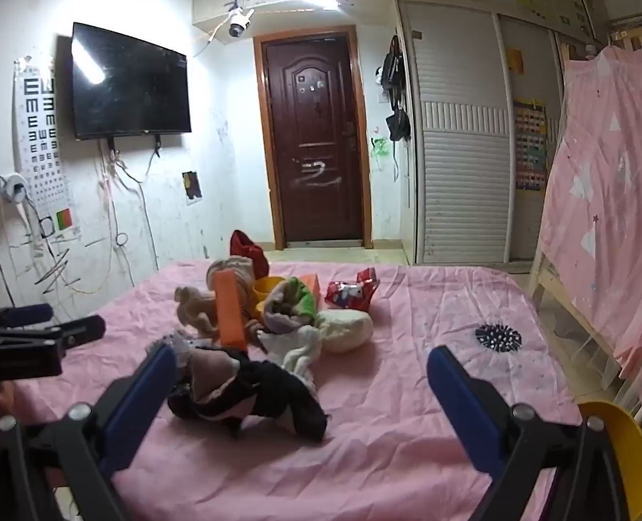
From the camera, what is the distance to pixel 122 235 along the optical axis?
1.22 metres

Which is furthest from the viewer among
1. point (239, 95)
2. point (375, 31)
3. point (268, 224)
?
point (268, 224)

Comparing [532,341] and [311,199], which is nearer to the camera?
[532,341]

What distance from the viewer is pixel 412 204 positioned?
2061 millimetres

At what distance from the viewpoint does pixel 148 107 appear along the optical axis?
124.9 cm

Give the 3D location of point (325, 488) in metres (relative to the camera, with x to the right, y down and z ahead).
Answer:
(0.005, 0.135, 0.143)

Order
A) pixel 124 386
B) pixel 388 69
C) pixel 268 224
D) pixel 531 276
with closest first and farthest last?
pixel 124 386 < pixel 531 276 < pixel 388 69 < pixel 268 224

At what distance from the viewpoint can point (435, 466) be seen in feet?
0.49

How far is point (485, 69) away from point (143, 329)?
232.9 cm

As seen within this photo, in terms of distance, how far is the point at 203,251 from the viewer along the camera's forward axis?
6.734 ft

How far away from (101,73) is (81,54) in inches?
5.94

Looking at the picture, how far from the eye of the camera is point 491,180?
6.061 feet

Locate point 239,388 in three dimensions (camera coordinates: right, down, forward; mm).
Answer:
(-50, 81, 174)

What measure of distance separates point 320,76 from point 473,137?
1.46m

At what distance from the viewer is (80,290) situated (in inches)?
36.91

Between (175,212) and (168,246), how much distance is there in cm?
22.3

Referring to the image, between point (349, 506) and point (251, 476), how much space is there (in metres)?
0.06

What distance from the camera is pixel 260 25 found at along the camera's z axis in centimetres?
192.5

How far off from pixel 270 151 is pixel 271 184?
304 mm

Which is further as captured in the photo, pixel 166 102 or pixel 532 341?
pixel 166 102

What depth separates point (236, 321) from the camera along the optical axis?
0.28 meters

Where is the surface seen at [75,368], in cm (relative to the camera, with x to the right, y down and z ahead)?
(-26.7, 11.9, 23.5)

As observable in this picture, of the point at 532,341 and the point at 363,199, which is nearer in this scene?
the point at 532,341
